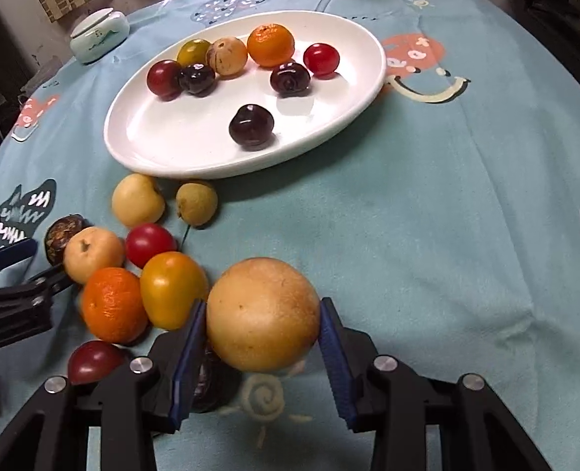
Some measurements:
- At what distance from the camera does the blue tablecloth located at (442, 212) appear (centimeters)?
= 16.4
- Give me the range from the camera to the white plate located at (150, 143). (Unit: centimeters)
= 23.7
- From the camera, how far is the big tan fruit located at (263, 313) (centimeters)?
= 10.1
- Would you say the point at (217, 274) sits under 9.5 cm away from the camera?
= No
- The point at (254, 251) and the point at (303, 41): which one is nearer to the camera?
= point at (254, 251)
